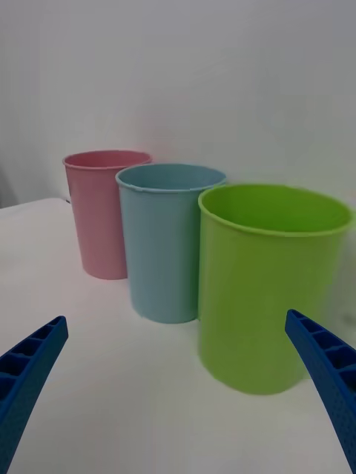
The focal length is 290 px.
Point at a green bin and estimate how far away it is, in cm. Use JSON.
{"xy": [271, 289], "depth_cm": 28.5}
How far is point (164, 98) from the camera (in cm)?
52.3
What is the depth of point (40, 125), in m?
0.944
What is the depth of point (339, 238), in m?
0.268
